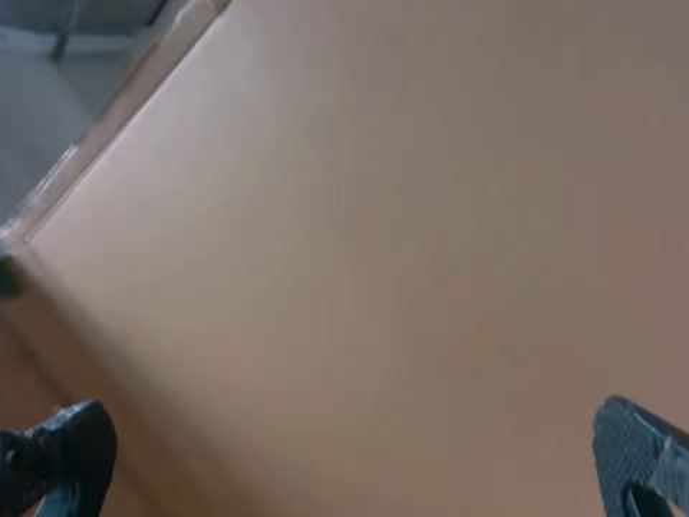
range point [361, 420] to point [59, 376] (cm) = 43
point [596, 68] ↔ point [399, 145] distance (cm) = 18
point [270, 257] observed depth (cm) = 57
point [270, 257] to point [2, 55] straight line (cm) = 221
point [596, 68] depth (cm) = 38
